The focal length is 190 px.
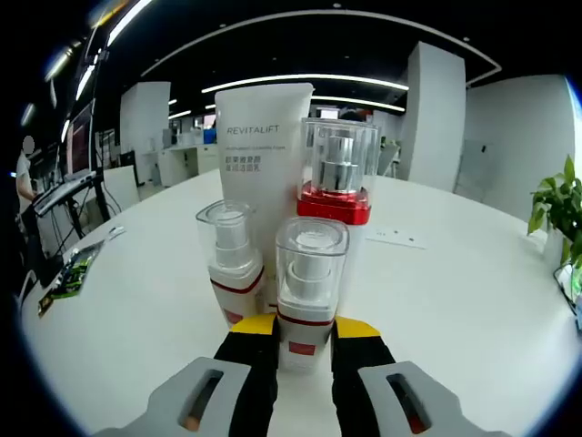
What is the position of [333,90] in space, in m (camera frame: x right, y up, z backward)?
(0.769, 3.542, -3.992)

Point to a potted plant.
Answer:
(556,210)

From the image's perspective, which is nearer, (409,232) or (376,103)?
(409,232)

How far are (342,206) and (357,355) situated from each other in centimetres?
6.8

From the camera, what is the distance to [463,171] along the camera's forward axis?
82.40 inches

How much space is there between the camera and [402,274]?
0.234 metres

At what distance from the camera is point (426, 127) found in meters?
1.827

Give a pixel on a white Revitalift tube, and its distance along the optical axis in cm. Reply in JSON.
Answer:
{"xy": [265, 164], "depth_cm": 9.7}

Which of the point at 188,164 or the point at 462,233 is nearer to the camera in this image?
the point at 462,233

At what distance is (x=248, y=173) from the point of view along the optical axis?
99 millimetres

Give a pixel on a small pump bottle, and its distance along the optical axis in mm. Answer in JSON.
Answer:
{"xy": [233, 269], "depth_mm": 98}

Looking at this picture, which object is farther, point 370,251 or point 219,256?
point 370,251

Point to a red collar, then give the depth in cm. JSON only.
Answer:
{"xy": [334, 208], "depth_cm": 9.0}

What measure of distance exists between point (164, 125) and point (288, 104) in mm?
4822

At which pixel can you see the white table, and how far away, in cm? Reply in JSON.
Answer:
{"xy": [456, 309], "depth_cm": 17.0}

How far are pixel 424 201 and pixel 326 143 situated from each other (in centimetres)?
60.7

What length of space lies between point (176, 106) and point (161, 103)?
0.877 meters

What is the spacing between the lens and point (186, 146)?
2.394 meters

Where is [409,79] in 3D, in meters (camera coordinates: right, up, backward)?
(1.582, 2.215, -1.893)

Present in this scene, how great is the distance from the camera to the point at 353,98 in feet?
13.175

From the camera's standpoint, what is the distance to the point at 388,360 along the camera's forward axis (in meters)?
0.060

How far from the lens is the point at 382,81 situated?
3159 millimetres
